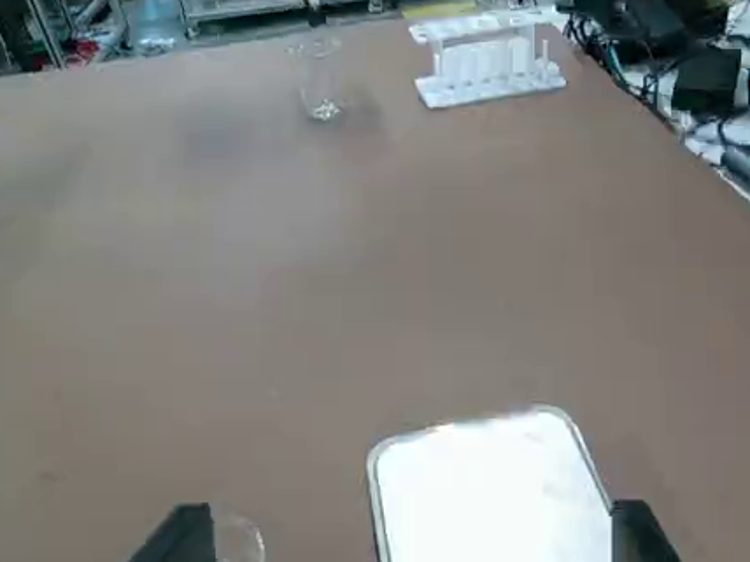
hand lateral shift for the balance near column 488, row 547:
right by 26mm
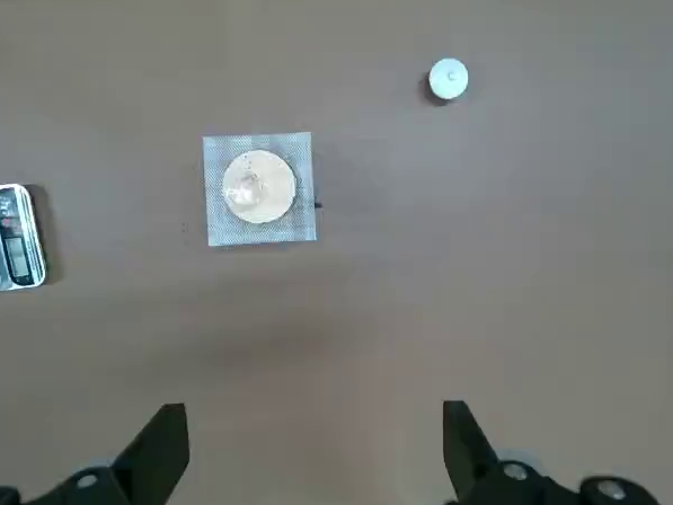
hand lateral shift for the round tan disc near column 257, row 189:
left by 90mm
